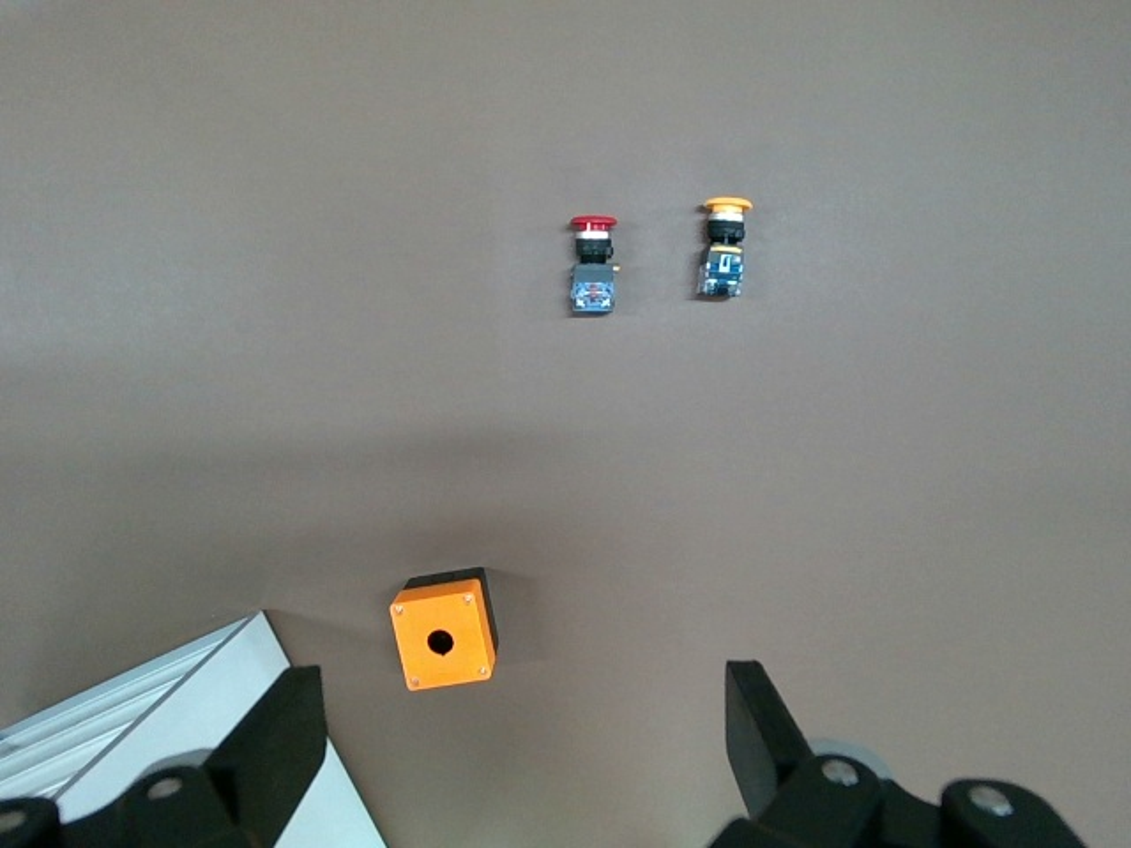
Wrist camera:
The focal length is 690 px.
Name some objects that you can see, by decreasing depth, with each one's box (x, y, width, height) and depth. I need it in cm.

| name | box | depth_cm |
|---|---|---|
| orange box | [391, 569, 107, 122] | 56.0 |
| small blue toy figure | [571, 216, 48, 98] | 55.5 |
| small blue toy figure | [698, 196, 55, 103] | 54.6 |

